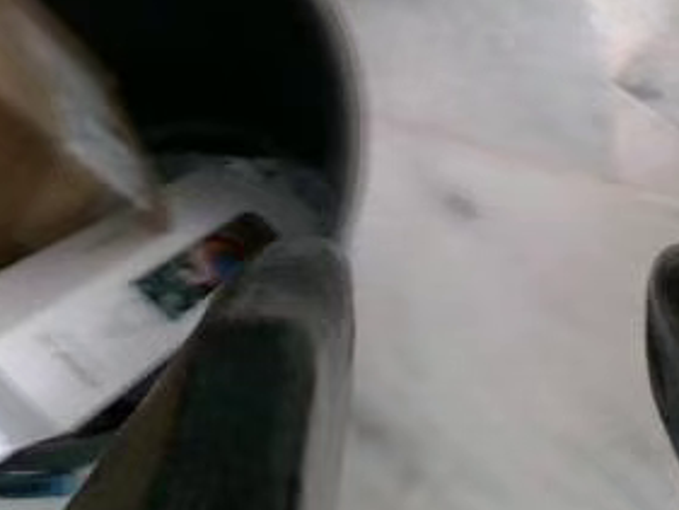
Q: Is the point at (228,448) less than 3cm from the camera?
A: No
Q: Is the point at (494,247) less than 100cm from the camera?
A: Yes
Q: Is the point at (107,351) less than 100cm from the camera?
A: Yes
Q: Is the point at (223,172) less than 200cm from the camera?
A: Yes
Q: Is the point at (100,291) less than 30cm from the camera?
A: No
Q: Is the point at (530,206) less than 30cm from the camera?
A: No
